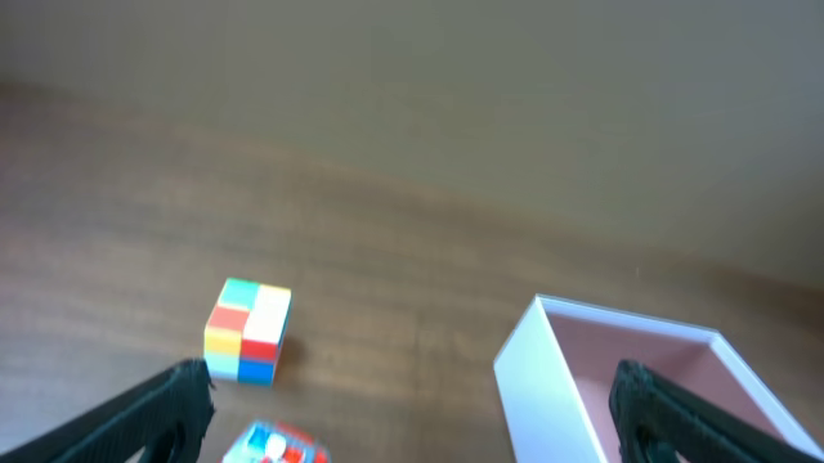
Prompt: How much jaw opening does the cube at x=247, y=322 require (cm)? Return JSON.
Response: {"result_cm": 5}

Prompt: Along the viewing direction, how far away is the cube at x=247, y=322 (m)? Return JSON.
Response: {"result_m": 0.29}

